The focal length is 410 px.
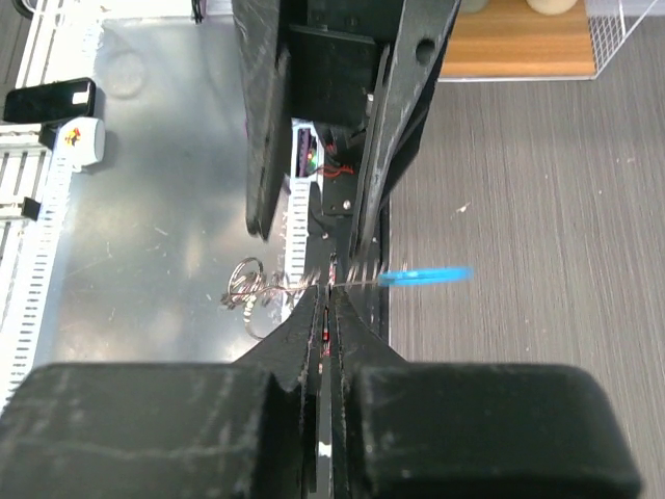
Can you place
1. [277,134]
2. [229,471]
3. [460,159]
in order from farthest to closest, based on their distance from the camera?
[460,159]
[277,134]
[229,471]

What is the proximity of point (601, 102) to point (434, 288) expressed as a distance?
370 mm

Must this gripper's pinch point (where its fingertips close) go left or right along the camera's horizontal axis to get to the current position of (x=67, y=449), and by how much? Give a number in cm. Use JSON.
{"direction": "left", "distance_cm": 1.7}

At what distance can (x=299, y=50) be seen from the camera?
0.17m

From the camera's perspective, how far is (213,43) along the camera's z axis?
0.65m

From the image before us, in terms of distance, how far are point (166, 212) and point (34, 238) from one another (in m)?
0.20

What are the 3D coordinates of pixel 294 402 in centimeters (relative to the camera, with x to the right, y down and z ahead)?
(-0.5, 1.8, 4.7)

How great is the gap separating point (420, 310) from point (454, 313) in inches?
1.72

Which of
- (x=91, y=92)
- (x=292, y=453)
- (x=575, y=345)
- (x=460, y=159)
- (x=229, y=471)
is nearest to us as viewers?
(x=229, y=471)

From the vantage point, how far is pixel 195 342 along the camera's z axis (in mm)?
532

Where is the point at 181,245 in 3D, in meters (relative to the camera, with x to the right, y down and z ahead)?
(-0.213, -0.004, 0.567)

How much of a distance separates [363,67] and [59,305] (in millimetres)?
573

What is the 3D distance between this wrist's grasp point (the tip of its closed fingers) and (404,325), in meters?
0.39

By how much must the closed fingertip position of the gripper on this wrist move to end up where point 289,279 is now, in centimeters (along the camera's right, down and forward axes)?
(-5.7, 2.2, 39.6)

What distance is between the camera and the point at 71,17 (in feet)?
2.24

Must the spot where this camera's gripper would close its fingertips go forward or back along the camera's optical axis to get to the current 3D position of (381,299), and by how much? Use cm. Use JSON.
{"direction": "forward", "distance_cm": 38.3}

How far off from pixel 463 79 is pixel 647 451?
0.54 meters

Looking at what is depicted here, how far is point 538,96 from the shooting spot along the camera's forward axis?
592mm

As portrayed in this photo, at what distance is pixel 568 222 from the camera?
54.1 centimetres

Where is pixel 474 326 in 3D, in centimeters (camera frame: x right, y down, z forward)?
(17.8, 9.9, 51.6)

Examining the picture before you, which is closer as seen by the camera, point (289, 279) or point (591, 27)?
point (289, 279)

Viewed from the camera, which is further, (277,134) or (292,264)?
(292,264)

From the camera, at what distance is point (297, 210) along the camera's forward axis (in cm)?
56.9

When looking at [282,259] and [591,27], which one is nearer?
[282,259]

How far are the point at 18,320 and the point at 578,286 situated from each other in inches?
29.60

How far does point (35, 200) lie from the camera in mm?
599

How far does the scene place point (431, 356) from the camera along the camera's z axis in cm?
51.0
